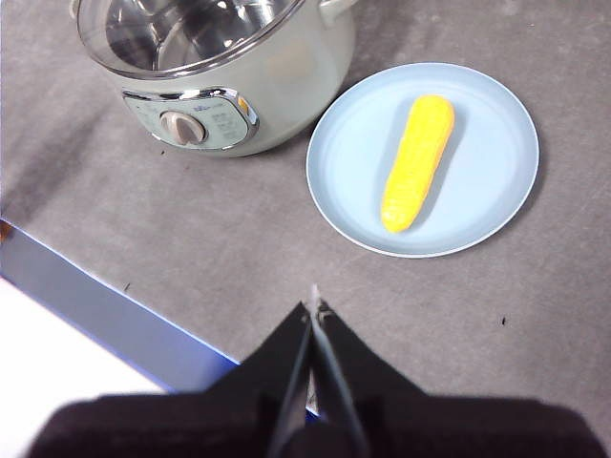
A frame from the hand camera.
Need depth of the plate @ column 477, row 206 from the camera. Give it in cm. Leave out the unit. 37.2
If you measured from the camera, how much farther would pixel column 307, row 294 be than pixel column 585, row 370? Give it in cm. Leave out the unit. 7.2
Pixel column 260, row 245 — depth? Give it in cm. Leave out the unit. 41.4
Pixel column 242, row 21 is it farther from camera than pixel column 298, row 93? yes
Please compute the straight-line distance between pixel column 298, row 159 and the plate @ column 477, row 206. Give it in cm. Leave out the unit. 18.0
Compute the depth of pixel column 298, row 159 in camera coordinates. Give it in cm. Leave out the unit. 44.3
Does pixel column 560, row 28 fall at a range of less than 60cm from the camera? yes
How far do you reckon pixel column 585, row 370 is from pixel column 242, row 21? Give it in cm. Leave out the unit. 48.2
